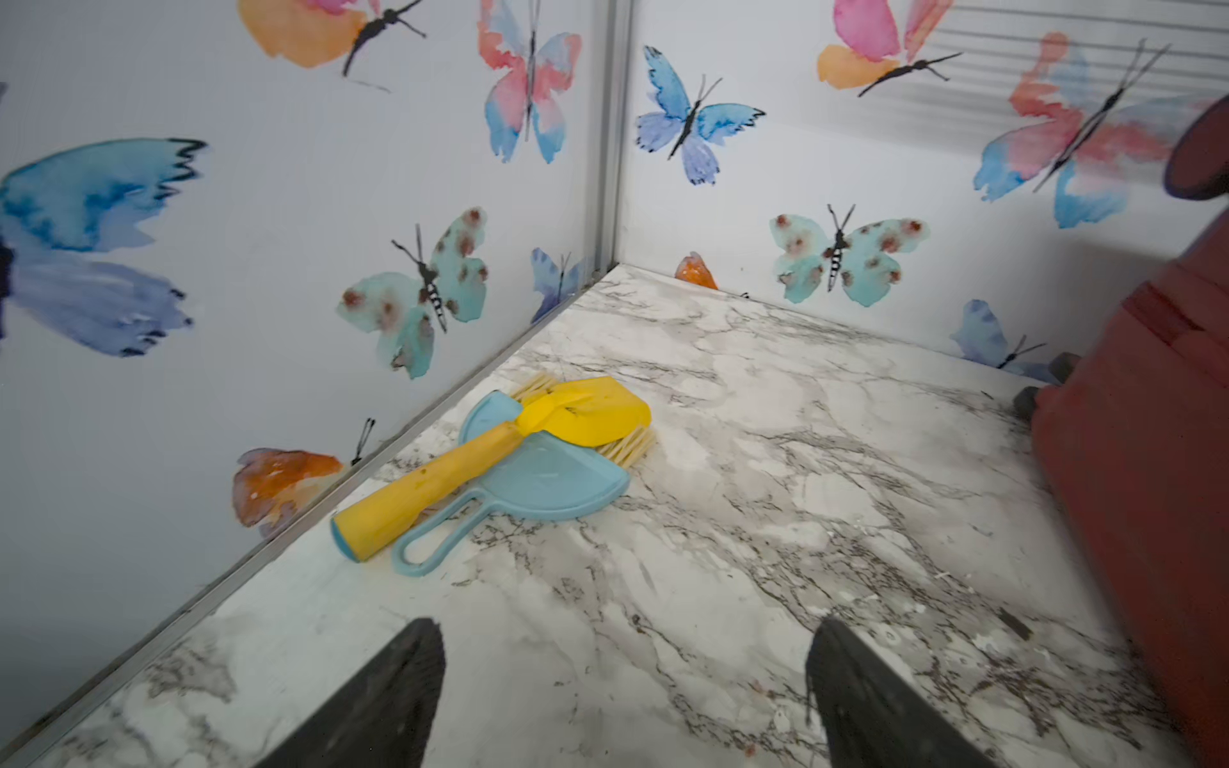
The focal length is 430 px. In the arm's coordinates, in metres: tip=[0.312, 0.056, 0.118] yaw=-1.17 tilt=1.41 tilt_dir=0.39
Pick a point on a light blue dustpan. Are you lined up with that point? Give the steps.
Light blue dustpan: at (532, 439)
Where the gripper would land, going straight down: below the picture
Gap right in the picture ~ -0.049 m
Gap up in the picture ~ 0.167 m
Picture right, in the arm's axes = (cos(yaw), sin(yaw)) = (cos(-1.17), sin(-1.17)) = (0.390, -0.921)
Picture up, in the arm's axes = (-sin(yaw), cos(yaw)) = (0.921, 0.390)
Move = gap right * picture right + gap up * picture up = -0.049 * (0.390, -0.921) + 0.167 * (0.921, 0.390) = (0.135, 0.110) m
Goal = tip + move = (0.312, 0.056) + (0.135, 0.110) = (0.447, 0.166) m
Length of the move = sqrt(0.135**2 + 0.110**2) = 0.174 m
Lined up (within 0.02 m)? 0.174 >= 0.02, so no
